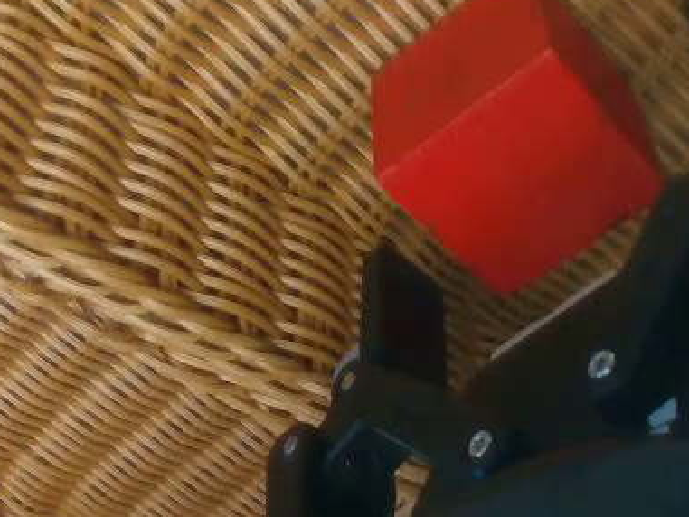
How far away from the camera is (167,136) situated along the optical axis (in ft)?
0.975

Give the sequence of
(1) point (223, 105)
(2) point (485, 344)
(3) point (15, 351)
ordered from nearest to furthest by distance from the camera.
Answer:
1. (1) point (223, 105)
2. (2) point (485, 344)
3. (3) point (15, 351)

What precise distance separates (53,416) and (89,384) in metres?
0.023

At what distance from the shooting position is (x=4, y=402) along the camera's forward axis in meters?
0.390

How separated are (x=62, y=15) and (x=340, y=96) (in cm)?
7.4

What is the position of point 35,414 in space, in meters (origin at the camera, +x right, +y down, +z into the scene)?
(-0.108, 0.055, 0.393)

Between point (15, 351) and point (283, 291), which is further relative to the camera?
point (15, 351)

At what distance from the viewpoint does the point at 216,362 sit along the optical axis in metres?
0.291

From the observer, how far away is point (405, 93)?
264mm

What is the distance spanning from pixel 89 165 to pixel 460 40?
0.097 m

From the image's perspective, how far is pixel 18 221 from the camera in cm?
26.4

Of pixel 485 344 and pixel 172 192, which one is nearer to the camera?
pixel 172 192

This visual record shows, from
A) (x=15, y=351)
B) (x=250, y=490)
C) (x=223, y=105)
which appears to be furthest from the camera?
(x=250, y=490)

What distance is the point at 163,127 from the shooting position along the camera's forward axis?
0.298m

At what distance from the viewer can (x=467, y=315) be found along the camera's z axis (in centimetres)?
32.8

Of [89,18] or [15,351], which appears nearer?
[89,18]

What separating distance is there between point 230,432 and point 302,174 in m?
0.121

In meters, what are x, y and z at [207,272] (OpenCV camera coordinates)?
(-0.036, 0.004, 0.290)

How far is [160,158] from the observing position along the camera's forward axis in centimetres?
29.3

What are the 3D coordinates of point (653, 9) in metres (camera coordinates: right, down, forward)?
(0.079, -0.064, 0.281)

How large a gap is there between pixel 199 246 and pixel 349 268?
1.94 inches

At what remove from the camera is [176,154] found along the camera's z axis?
298 millimetres
